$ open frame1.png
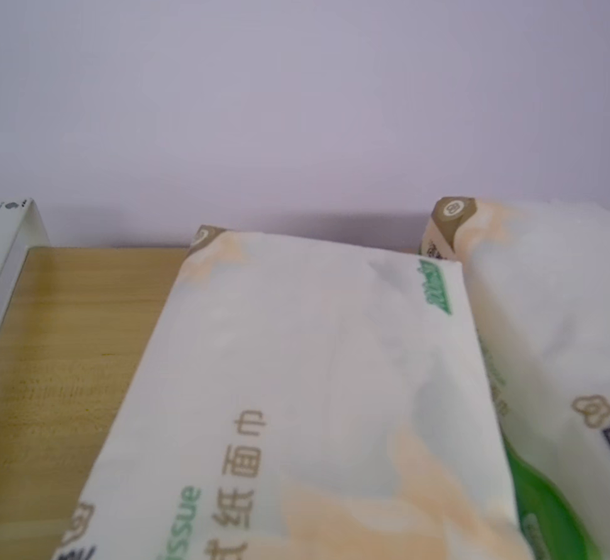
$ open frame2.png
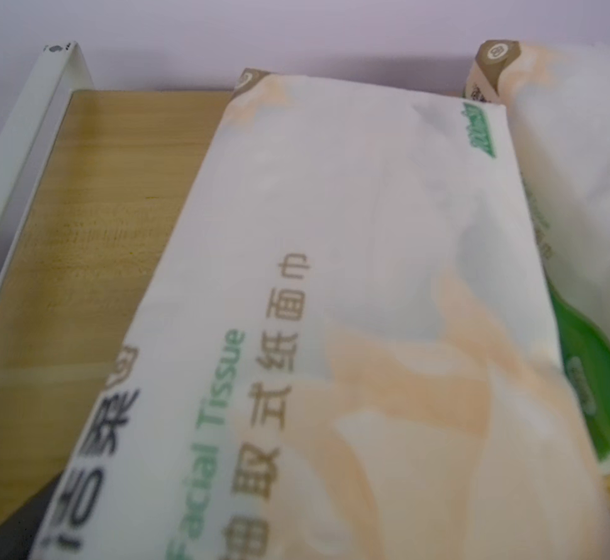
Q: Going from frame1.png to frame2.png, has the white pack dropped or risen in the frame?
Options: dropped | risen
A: risen
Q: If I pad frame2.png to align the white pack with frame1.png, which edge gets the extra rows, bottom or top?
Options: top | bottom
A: top
